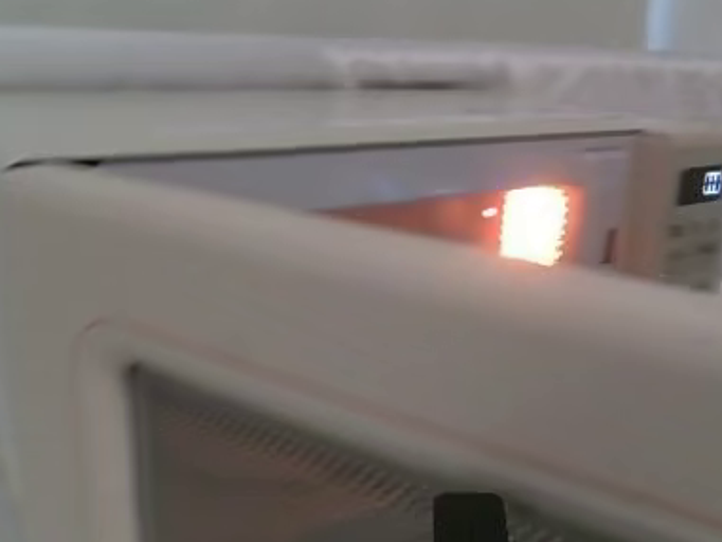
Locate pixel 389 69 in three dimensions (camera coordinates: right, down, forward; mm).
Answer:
(25, -177, 652)

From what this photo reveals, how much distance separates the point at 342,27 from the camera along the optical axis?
2.521ft

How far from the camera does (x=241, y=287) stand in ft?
0.673

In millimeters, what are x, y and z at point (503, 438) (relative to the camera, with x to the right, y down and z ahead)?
(33, 39, 174)

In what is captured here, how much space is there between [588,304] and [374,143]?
0.183 metres

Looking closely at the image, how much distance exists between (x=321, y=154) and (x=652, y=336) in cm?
18.1

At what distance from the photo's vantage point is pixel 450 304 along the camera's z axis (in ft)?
0.572

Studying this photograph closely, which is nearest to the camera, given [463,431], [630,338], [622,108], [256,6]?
[630,338]

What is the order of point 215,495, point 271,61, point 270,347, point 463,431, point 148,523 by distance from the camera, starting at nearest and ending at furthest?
point 463,431 < point 270,347 < point 215,495 < point 148,523 < point 271,61

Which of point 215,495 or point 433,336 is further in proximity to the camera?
point 215,495

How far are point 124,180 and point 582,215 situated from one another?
290 millimetres

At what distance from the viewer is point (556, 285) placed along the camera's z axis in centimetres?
16.8

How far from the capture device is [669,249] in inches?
17.89

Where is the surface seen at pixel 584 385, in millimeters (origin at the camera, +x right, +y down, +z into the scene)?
(49, 25, 163)

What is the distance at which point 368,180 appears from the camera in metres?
0.326

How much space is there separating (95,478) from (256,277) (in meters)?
0.114

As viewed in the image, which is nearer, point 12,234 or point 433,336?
point 433,336

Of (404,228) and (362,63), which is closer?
(404,228)

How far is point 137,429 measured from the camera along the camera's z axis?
0.850 feet

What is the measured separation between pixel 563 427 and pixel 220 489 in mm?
121

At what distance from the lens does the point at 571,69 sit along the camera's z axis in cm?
77.3

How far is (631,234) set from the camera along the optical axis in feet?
1.504

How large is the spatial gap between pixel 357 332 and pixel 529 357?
0.043 meters
